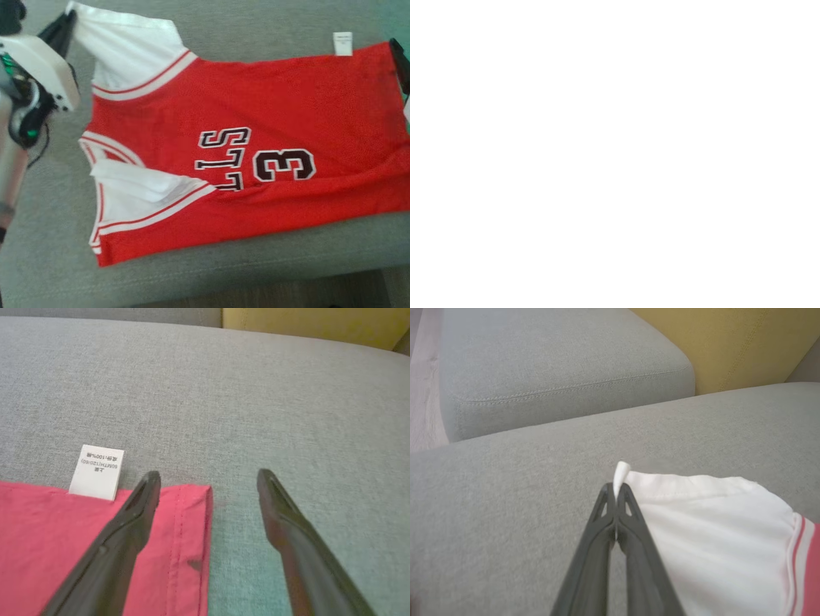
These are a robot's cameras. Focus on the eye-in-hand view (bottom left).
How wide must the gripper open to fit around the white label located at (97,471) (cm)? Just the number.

2.9

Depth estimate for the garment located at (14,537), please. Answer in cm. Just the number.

13.2

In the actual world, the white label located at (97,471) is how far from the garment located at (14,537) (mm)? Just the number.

56

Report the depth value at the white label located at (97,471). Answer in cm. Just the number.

15.2

